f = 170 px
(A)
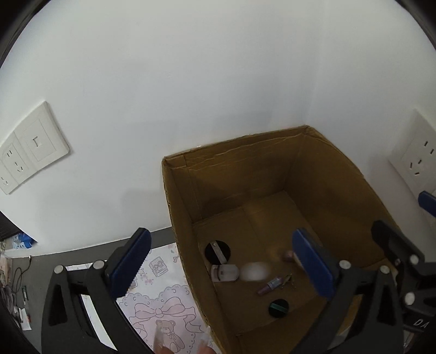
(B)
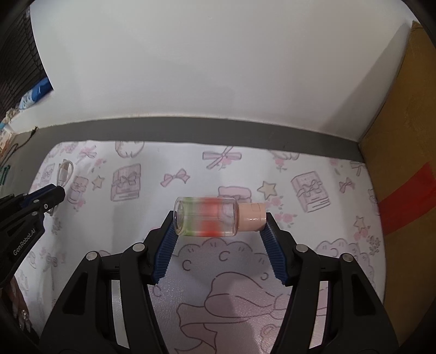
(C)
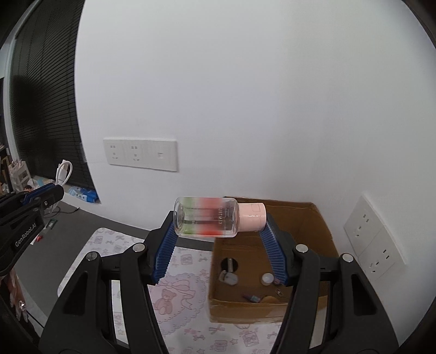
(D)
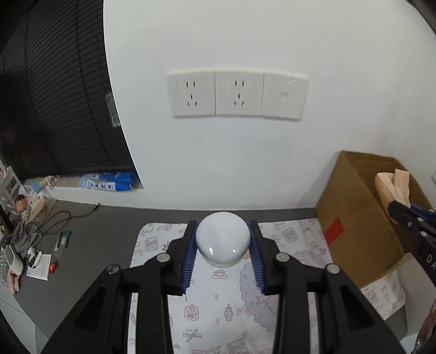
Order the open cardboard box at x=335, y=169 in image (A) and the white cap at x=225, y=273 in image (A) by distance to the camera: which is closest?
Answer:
the open cardboard box
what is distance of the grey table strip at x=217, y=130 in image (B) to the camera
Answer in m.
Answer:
0.195 m
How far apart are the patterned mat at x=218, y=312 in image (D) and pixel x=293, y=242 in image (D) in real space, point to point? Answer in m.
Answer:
0.257 m
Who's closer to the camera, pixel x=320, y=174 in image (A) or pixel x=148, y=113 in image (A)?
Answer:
pixel x=148, y=113 in image (A)
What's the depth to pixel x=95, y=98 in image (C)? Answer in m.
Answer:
0.361 m
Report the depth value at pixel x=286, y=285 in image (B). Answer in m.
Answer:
0.060 m
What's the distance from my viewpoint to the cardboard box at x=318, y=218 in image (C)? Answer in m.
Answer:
0.382 m
